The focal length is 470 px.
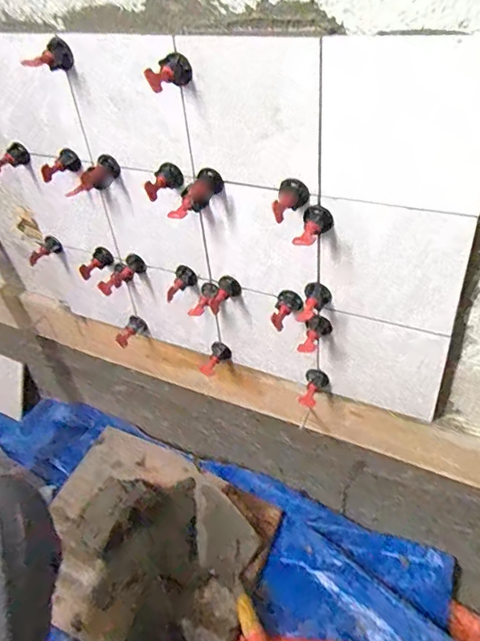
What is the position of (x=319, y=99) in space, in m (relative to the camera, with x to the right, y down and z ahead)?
(0.072, -0.200, 0.397)

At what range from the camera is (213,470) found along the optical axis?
37.52 inches

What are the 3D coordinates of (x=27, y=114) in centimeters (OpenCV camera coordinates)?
(-26.8, -26.1, 56.8)

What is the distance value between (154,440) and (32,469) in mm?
275

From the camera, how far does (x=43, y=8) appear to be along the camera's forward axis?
486 millimetres

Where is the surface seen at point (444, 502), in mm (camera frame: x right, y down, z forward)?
(309, 267, 737)

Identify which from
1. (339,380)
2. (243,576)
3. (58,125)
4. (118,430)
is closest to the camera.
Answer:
(58,125)

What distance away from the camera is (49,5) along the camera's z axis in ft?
1.577

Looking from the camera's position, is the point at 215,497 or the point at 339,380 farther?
the point at 215,497

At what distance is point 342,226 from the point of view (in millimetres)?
475

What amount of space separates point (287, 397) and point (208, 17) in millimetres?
509

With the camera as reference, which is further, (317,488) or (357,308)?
(317,488)

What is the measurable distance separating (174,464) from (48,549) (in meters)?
0.411

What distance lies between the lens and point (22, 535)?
1.894 feet

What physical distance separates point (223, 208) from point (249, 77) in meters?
0.155

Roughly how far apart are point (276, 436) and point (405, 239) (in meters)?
0.471

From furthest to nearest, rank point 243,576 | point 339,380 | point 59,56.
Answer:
point 243,576, point 339,380, point 59,56

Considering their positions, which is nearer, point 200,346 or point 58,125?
point 58,125

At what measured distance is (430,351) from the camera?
1.731 feet

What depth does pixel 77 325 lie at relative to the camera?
2.846 feet

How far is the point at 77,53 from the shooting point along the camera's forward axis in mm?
478

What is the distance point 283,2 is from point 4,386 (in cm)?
100.6

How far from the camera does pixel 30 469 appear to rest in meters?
1.065
